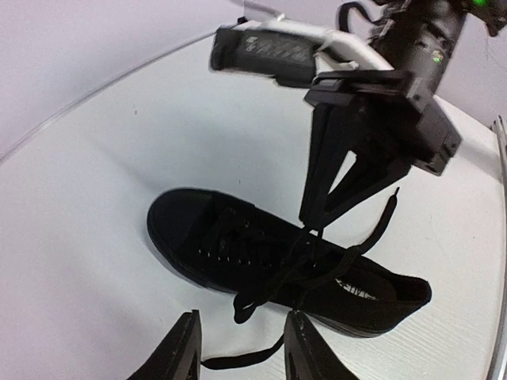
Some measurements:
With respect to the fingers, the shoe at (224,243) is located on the left.
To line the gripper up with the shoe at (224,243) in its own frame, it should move 2 centimeters left and 4 centimeters down.
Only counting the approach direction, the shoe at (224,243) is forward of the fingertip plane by 11 centimeters.
